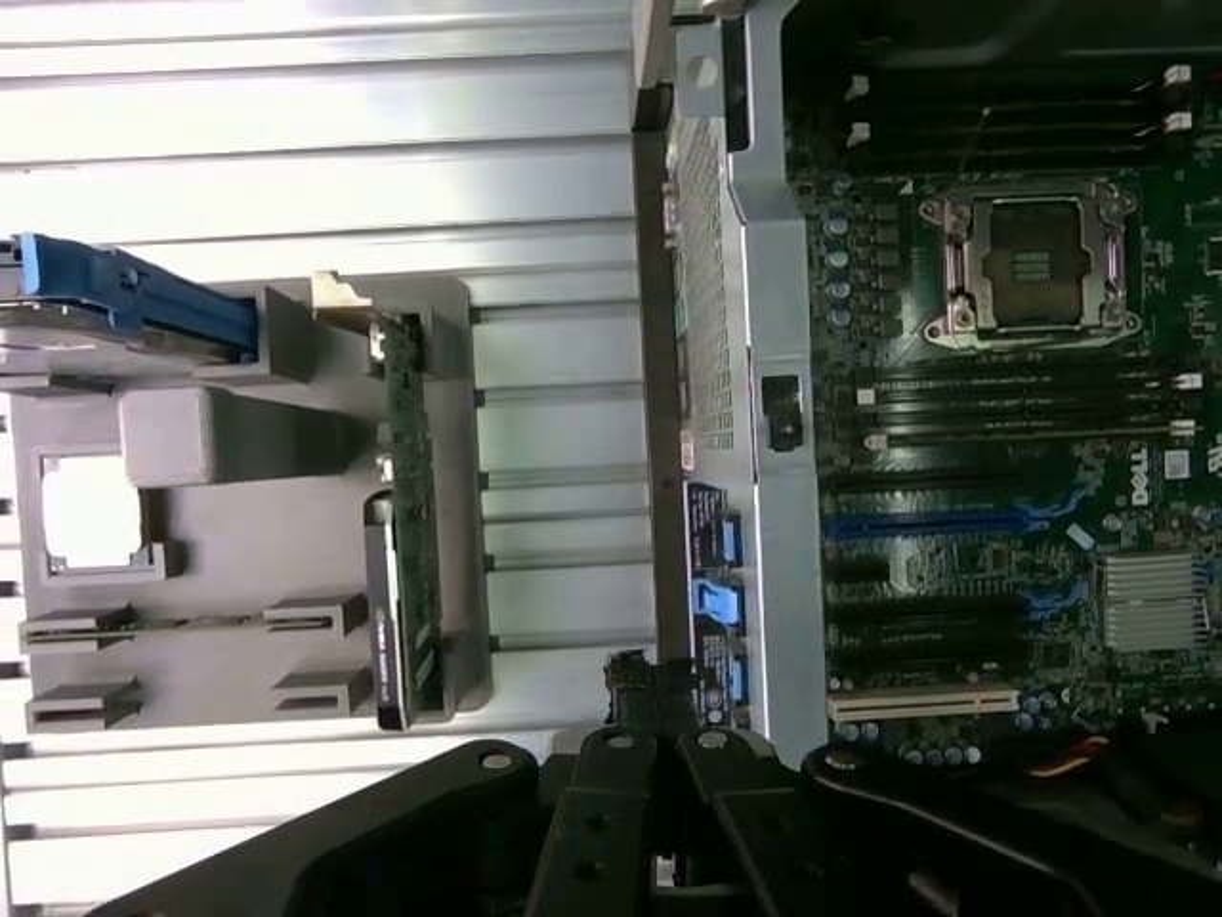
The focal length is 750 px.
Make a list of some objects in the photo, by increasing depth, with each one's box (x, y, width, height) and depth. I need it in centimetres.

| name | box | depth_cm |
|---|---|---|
| gray rectangular block | [118, 388, 241, 101] | 21.6 |
| gray rectangular block | [27, 678, 114, 54] | 33.3 |
| gray rectangular block | [263, 594, 106, 44] | 33.4 |
| gray rectangular block | [273, 669, 99, 49] | 33.4 |
| green motherboard | [790, 67, 432, 699] | 34.4 |
| open computer case | [636, 0, 586, 768] | 34.4 |
| silver heat sink | [1102, 552, 107, 101] | 34.4 |

